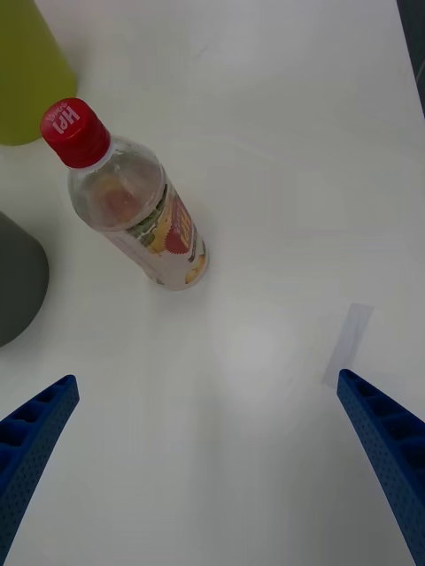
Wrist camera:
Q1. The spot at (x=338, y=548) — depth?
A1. approx. 27.5 centimetres

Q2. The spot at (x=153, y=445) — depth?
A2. approx. 32.5 centimetres

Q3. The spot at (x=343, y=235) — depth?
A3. approx. 34.5 centimetres

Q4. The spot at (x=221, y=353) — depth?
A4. approx. 33.6 centimetres

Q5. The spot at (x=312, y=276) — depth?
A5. approx. 34.0 centimetres

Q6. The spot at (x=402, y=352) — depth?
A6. approx. 30.5 centimetres

